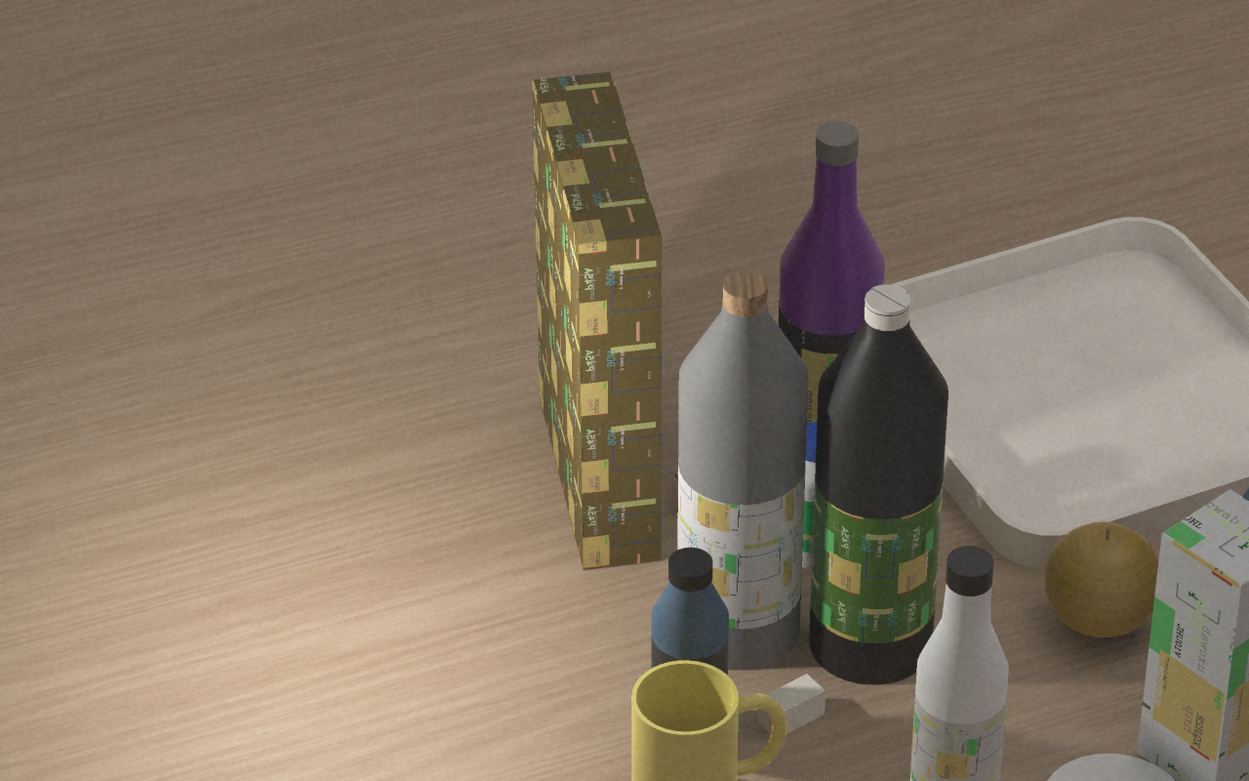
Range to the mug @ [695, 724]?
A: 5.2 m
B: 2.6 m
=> B
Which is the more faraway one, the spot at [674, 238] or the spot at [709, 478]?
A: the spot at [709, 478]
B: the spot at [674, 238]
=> B
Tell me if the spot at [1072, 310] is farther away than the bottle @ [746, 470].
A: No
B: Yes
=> B
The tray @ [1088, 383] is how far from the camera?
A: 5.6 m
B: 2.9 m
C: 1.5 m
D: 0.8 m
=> B
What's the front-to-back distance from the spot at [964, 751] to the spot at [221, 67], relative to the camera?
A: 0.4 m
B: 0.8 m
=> B
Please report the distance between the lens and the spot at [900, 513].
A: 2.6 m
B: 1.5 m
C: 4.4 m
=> A
